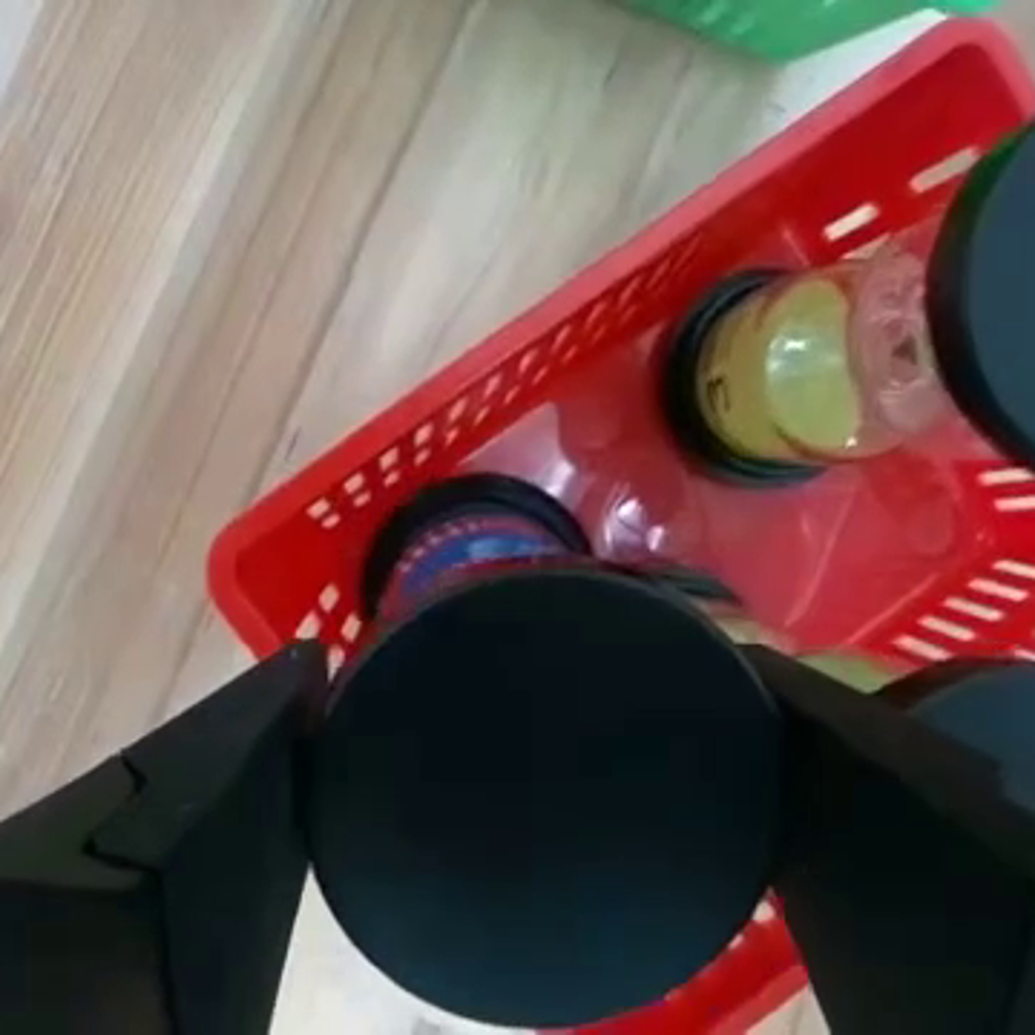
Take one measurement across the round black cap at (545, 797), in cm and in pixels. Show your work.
True size ≈ 4.4 cm
Opposite edges: (309, 797), (780, 797)
Apparent size = 780 - 309 = 471 px
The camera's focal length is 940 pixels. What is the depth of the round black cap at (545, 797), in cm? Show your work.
Distance = focal length × true size / apparent size = 940 × 4.4 / 471 = 8.8 cm
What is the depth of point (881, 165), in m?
0.172
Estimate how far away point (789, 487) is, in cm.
20.2
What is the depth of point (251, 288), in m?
0.192
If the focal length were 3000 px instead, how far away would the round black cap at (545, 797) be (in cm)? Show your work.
Distance = focal length × true size / apparent size = 3000 × 4.4 / 471 = 28.0 cm
